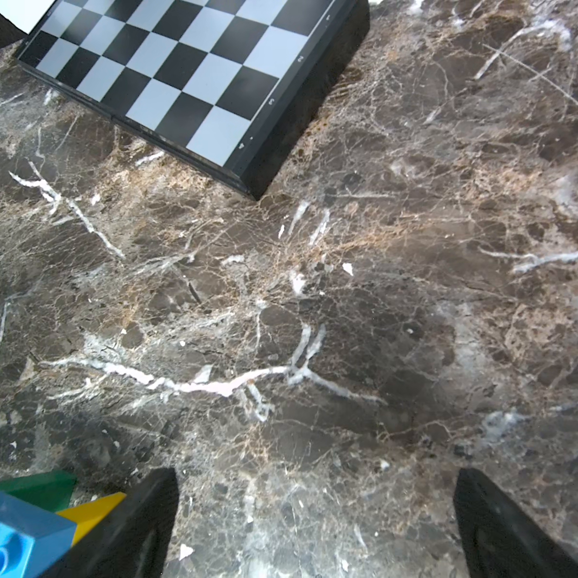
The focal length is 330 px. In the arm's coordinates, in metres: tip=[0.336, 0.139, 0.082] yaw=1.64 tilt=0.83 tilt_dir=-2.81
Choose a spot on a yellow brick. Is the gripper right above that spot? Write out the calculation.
Yellow brick: at (93, 507)
Where the gripper would land: (353, 456)
Offset right in the image: about -0.135 m
Offset up in the image: about -0.026 m
Image right, in the arm's axes = (cos(yaw), sin(yaw)) = (cos(1.64), sin(1.64)) = (-0.069, 0.998)
Image up, in the arm's axes = (-sin(yaw), cos(yaw)) = (-0.998, -0.069)
Move = offset right * image right + offset up * image up = -0.135 * (-0.069, 0.998) + (-0.026) * (-0.998, -0.069) = (0.035, -0.133) m
New position = tip + move = (0.336, 0.139) + (0.035, -0.133) = (0.371, 0.006) m
Length of the move = sqrt(0.035^2 + (-0.133)^2) = 0.138 m
Lined up (within 0.02 m)? 0.138 >= 0.02, so no
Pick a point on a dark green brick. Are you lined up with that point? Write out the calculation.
Dark green brick: at (40, 488)
Where the gripper would land: (353, 456)
Offset right in the image: about -0.170 m
Offset up in the image: about -0.019 m
Image right, in the arm's axes = (cos(yaw), sin(yaw)) = (cos(1.64), sin(1.64)) = (-0.069, 0.998)
Image up, in the arm's axes = (-sin(yaw), cos(yaw)) = (-0.998, -0.069)
Move = offset right * image right + offset up * image up = -0.170 * (-0.069, 0.998) + (-0.019) * (-0.998, -0.069) = (0.031, -0.168) m
New position = tip + move = (0.336, 0.139) + (0.031, -0.168) = (0.367, -0.029) m
Length of the move = sqrt(0.031^2 + (-0.168)^2) = 0.171 m
Lined up (within 0.02 m)? 0.171 >= 0.02, so no
